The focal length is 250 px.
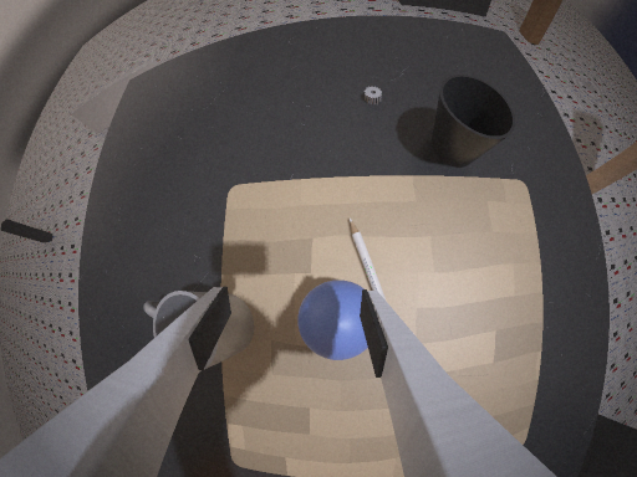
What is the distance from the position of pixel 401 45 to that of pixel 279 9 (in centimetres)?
183.6

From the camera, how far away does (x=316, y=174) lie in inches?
10.50

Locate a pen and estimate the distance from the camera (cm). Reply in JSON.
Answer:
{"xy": [366, 260], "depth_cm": 23.2}

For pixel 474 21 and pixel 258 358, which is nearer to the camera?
pixel 258 358

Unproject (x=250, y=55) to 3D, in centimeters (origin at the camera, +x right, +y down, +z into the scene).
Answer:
(-11.1, -30.0, 33.0)

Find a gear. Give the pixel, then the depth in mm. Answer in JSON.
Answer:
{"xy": [372, 95], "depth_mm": 268}

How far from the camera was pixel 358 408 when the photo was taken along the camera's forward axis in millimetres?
210

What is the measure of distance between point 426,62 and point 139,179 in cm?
45.5

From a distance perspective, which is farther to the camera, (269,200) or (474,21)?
(474,21)

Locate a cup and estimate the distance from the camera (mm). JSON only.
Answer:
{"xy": [475, 114], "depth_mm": 221}

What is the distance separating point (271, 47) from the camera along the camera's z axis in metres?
0.328

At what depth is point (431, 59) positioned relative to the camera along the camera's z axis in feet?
0.948

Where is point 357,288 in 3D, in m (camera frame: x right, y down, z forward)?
(0.030, 0.038, 0.190)

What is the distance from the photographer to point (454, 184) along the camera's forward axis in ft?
0.806

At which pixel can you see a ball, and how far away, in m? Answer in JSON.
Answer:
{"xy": [332, 321], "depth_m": 0.169}

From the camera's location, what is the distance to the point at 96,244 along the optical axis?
11.56 inches

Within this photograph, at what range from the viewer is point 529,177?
23.5 centimetres

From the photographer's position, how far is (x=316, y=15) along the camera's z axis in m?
1.278

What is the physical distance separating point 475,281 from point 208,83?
456mm

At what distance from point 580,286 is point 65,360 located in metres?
2.369
